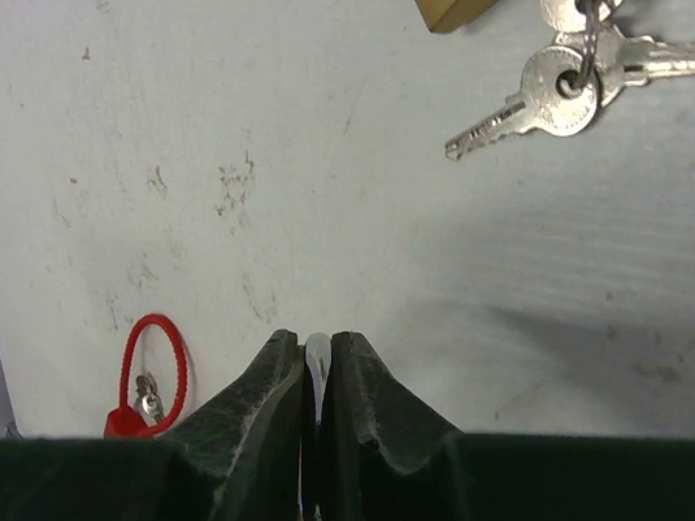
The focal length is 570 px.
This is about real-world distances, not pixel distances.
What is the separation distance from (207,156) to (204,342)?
95mm

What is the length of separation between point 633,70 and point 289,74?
11.4cm

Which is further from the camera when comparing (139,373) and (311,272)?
(139,373)

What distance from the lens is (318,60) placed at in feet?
0.603

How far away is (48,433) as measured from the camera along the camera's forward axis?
1.969ft

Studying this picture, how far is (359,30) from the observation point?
16.9 cm

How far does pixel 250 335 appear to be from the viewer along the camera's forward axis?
0.824ft

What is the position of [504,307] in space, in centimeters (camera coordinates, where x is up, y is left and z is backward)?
(-1.3, -4.2, -15.4)

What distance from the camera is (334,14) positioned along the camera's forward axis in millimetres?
175

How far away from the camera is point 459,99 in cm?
15.0

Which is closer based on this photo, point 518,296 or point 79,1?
point 518,296

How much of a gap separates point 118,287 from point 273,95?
0.670 ft

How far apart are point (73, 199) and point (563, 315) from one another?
0.342 metres

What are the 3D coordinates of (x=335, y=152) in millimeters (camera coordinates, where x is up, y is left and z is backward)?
(36, 4, -187)

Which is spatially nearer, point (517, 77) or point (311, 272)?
point (517, 77)

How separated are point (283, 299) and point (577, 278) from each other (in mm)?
121

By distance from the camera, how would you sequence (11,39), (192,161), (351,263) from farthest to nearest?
(11,39), (192,161), (351,263)

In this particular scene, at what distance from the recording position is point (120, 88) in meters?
0.292

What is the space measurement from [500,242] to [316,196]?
0.073 m

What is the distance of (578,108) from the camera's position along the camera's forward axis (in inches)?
4.99

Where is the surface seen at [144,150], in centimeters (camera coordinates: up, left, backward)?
(5.6, 10.4, -28.6)

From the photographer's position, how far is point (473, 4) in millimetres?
134

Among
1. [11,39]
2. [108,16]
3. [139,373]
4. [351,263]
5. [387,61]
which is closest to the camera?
[387,61]
